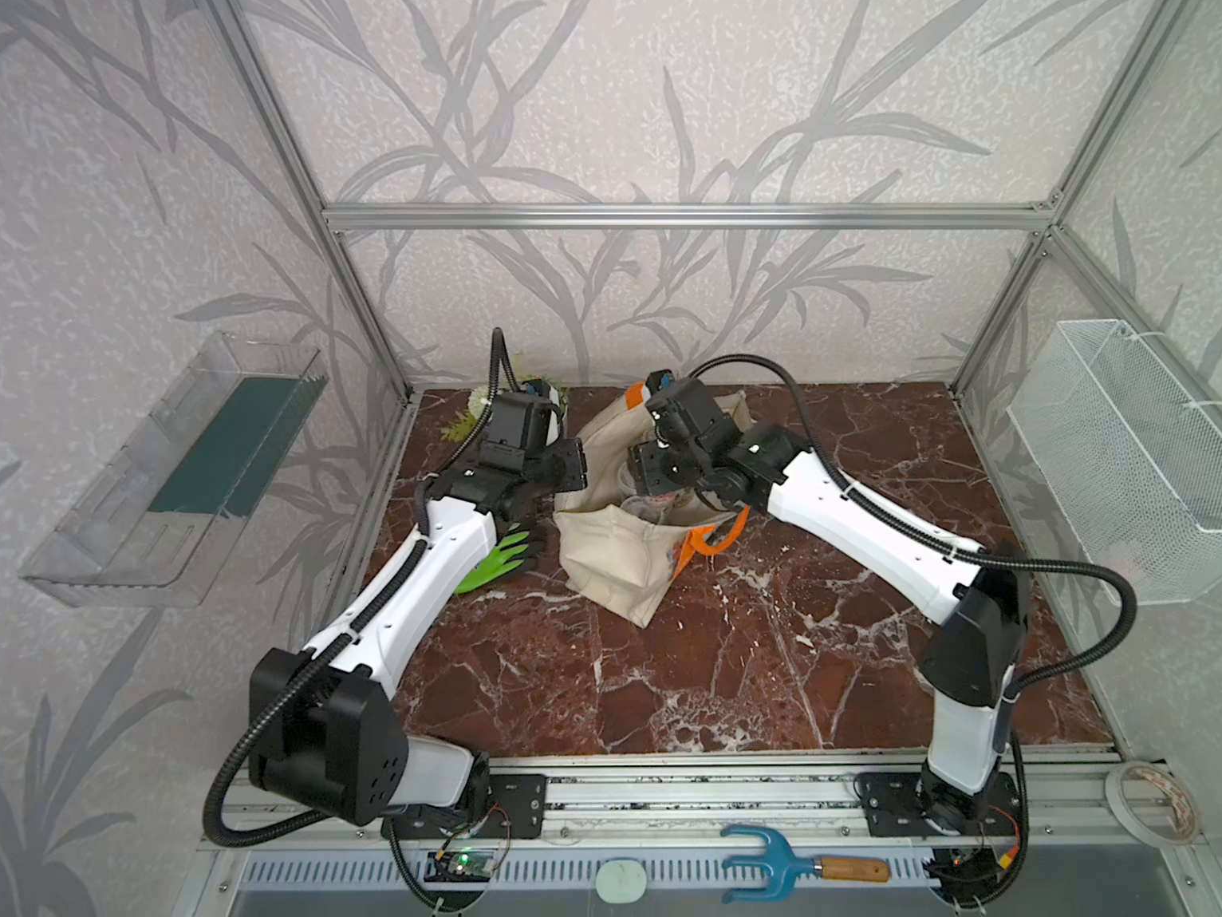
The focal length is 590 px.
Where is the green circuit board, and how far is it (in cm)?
(451, 866), 72.3 cm
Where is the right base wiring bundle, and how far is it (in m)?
(970, 879), 0.733 m
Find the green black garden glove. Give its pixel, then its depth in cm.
(499, 562), 96.1 cm
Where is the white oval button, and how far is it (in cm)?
(617, 880), 68.0 cm
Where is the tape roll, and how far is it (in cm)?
(1114, 797), 74.8 cm
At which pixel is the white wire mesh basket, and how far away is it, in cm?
(1176, 524), 62.2 cm
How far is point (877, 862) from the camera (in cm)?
70.9
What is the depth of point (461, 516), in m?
0.544
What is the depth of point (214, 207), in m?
0.756
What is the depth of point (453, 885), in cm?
71.5
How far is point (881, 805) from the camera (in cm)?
74.9
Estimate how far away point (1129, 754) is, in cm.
83.4
